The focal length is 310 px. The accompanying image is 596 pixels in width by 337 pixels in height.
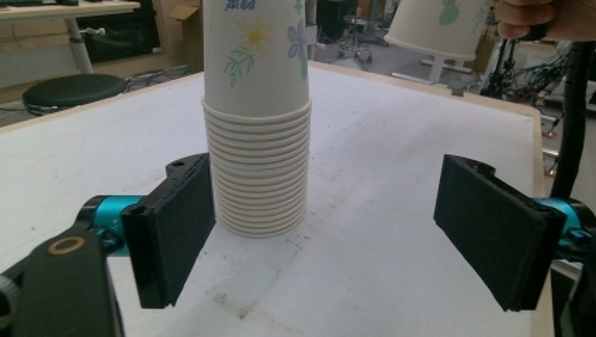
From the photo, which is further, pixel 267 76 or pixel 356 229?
pixel 356 229

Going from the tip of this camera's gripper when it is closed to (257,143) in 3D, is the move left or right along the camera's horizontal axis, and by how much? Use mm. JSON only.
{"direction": "left", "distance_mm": 34}

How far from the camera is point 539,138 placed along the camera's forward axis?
0.40 meters

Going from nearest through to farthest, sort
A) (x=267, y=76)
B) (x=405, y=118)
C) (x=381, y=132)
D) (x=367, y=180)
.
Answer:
(x=267, y=76) < (x=367, y=180) < (x=381, y=132) < (x=405, y=118)

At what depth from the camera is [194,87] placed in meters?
0.49

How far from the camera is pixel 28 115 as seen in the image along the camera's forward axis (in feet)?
5.86

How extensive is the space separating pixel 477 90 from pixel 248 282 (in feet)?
9.22

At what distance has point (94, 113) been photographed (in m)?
0.40

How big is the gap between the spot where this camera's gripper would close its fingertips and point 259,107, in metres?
0.08

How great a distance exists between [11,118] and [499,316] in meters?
2.42

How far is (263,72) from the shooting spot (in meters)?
0.17

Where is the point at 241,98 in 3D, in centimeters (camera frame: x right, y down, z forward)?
(-3.2, -3.9, 17.1)

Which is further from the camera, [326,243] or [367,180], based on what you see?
[367,180]

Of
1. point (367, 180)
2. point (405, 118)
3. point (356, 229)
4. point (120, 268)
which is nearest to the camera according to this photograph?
point (120, 268)

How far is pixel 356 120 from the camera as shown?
16.20 inches

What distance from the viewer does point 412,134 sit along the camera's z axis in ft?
1.26

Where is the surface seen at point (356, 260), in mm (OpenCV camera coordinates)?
(40, 64, 211)

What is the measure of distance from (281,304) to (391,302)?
0.07 metres

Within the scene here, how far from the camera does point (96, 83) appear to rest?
109.8 centimetres

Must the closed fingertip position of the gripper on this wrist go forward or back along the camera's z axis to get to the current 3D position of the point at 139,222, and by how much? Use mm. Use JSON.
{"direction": "back", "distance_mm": 56}

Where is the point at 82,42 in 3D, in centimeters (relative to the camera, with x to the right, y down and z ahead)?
(-114.3, -66.5, 160.2)

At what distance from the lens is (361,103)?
1.521ft

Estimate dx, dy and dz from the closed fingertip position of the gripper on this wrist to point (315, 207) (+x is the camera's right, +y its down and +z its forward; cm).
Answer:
(0.5, 2.5, 14.3)

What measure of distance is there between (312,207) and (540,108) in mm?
2718

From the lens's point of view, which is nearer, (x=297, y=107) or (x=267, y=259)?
(x=297, y=107)

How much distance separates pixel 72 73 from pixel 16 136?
1.70 meters

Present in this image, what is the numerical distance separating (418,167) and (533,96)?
8.832ft
